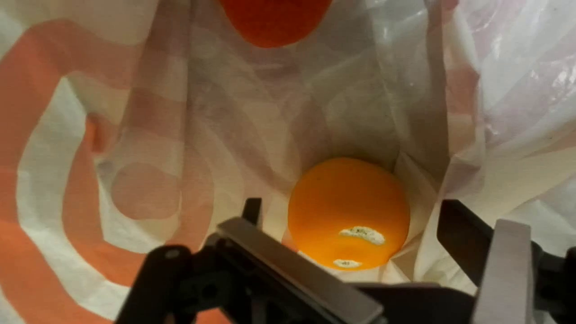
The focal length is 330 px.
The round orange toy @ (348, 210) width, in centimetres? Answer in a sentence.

A gripper closing on the round orange toy @ (348, 210) needs an opening of about 6.1 cm.

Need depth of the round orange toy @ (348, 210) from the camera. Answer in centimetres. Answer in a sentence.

The z-distance from the camera to the round orange toy @ (348, 210) is 15.8 cm.

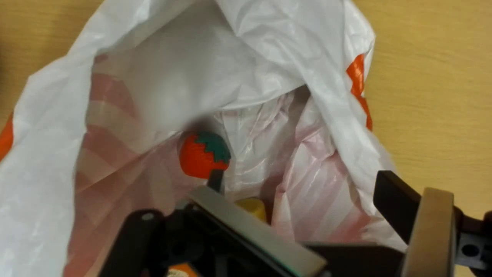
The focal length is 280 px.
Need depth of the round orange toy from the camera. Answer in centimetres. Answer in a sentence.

The z-distance from the camera to the round orange toy is 24.6 cm.

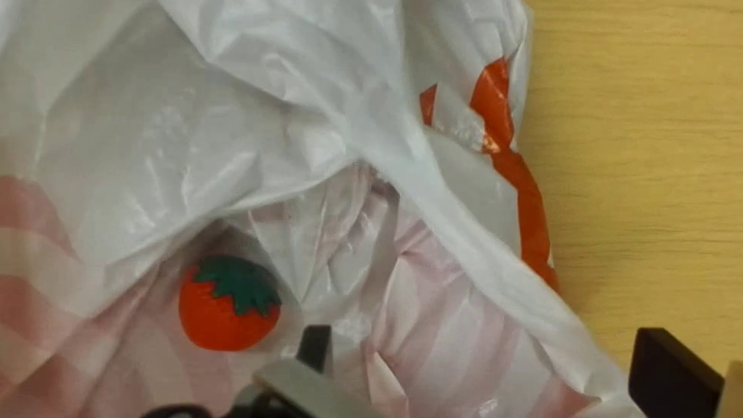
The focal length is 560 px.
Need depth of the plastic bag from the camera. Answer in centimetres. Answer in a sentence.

The z-distance from the camera to the plastic bag is 25.2 cm.

